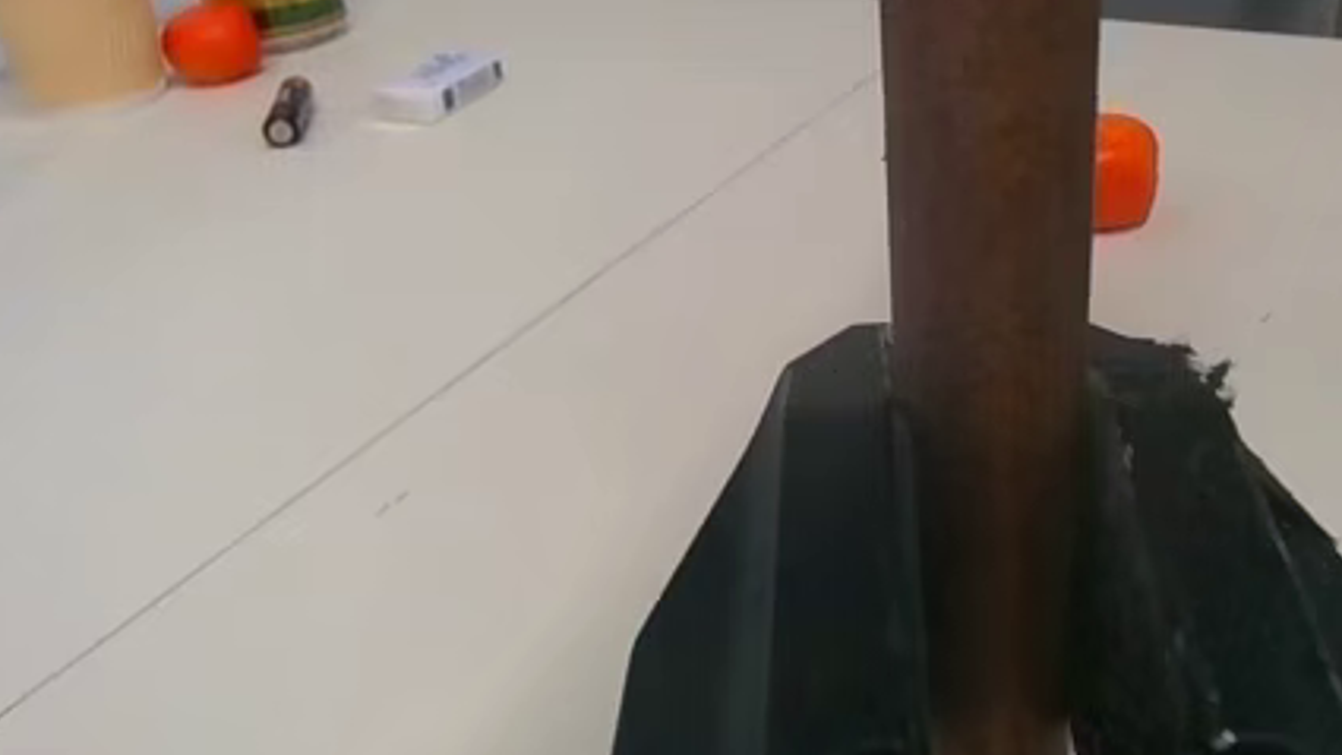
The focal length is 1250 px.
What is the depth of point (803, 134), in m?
0.50
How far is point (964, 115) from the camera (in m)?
0.07
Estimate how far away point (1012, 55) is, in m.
0.07
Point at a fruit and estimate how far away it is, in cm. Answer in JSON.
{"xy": [213, 39], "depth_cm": 58.8}
